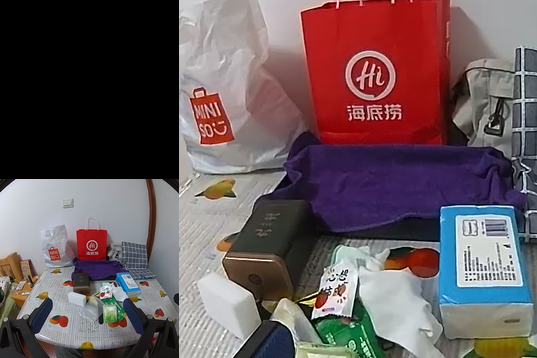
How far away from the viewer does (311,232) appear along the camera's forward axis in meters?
0.544

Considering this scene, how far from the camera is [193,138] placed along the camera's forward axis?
0.753 metres

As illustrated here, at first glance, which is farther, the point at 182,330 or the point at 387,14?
the point at 387,14

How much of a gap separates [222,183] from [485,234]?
50.4 cm

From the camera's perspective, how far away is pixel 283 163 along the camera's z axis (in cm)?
75.7

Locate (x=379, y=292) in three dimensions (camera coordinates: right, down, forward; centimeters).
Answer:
(1.8, 10.4, 38.0)

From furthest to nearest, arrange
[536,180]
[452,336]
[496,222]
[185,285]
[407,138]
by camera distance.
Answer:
[407,138] → [536,180] → [185,285] → [496,222] → [452,336]

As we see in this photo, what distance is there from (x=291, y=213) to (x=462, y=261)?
0.226 m

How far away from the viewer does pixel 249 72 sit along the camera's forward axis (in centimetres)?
66.2

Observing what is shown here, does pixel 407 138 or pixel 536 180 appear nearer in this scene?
pixel 536 180

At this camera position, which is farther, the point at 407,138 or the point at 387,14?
the point at 407,138

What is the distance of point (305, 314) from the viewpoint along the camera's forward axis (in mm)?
425

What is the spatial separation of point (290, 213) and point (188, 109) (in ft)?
1.169

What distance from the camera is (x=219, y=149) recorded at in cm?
73.5

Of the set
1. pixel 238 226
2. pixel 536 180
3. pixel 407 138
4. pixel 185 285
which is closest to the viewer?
pixel 185 285

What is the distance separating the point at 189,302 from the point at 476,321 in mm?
358

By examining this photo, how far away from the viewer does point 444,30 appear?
26.03 inches

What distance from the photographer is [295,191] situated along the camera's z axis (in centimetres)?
64.1

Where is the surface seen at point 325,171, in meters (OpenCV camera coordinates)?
(-0.057, -0.012, 0.722)

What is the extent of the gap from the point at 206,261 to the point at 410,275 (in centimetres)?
32.6

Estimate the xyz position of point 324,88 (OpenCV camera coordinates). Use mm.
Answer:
(-62, -156, 720)

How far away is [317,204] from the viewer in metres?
0.642

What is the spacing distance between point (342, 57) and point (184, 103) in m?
0.311
